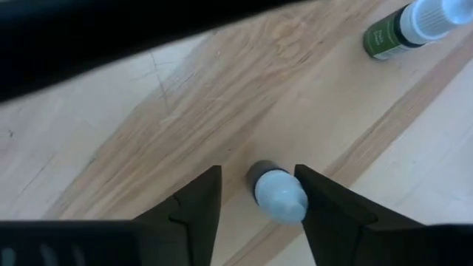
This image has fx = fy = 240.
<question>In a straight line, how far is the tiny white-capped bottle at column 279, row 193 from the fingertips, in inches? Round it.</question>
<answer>1</answer>
